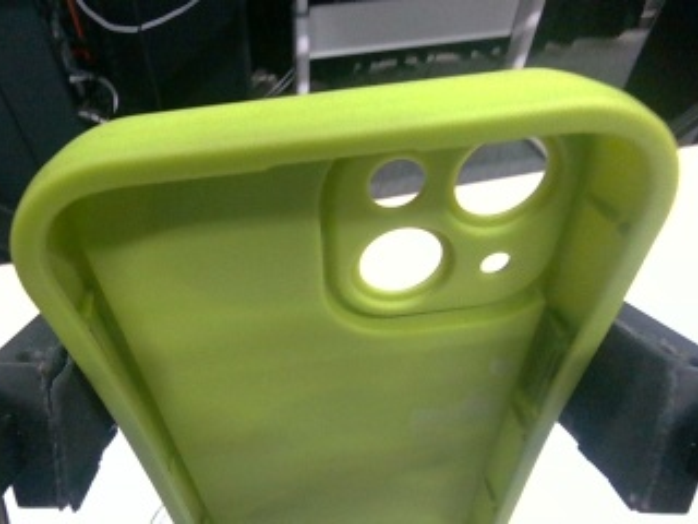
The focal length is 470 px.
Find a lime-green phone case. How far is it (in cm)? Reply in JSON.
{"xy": [350, 317], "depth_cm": 7.6}
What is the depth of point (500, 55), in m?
1.847
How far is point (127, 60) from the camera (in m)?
1.168
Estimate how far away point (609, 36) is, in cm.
198.1
